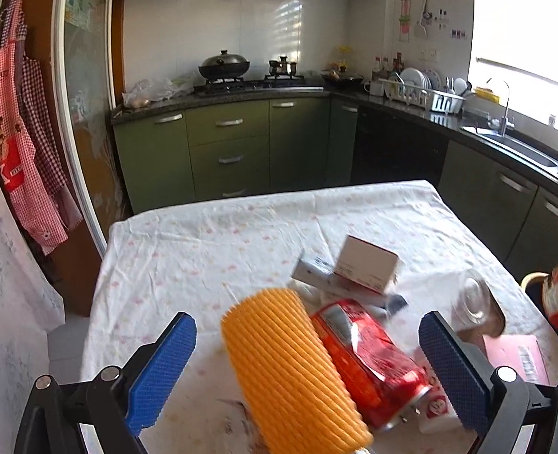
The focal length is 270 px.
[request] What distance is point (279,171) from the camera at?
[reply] 165.0 cm
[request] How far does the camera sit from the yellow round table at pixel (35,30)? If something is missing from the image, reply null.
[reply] null
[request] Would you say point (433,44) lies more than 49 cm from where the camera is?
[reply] yes
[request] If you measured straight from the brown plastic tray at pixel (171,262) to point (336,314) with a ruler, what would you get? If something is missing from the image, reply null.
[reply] null
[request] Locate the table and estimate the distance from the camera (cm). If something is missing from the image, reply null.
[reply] (164,250), 36.7 cm
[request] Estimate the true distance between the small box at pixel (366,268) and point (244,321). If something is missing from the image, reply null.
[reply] 10.9 cm
